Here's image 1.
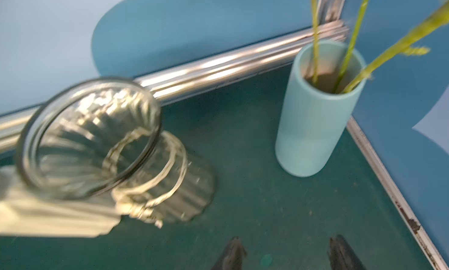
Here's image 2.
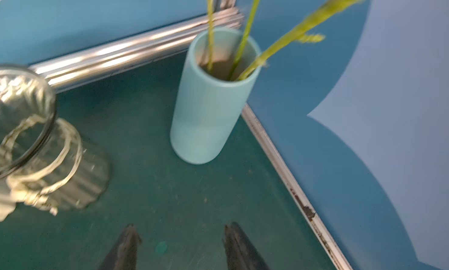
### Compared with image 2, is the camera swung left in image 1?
yes

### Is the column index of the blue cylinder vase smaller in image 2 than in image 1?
yes

